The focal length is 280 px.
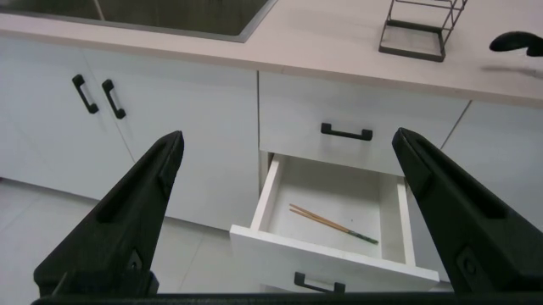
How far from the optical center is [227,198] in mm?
834

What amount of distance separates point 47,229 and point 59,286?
1.320m

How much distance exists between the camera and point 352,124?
561 millimetres

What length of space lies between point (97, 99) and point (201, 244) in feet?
1.990

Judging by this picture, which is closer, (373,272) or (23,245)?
(373,272)

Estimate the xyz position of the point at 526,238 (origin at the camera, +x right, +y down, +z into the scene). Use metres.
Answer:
(0.068, 0.021, 0.072)

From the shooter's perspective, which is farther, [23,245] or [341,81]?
[23,245]

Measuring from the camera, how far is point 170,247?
1.013 m

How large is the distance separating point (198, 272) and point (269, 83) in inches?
29.01

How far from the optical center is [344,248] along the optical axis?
685 mm

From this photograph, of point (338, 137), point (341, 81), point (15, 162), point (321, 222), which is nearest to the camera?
point (341, 81)

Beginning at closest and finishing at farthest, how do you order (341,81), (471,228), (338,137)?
(471,228) < (341,81) < (338,137)

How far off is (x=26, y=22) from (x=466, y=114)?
946 mm

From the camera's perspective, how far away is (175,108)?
2.087 ft

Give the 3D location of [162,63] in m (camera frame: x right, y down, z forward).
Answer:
(-0.224, -0.195, 0.559)

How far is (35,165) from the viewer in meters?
0.970

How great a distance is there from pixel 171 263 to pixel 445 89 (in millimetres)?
969

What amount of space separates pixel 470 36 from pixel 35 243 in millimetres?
1531

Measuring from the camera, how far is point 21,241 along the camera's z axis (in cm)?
103.1

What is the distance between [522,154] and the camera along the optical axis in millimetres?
522

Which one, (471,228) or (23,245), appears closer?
(471,228)

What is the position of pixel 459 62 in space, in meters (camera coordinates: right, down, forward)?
(0.358, -0.185, 0.518)

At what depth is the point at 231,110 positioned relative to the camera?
0.602 m
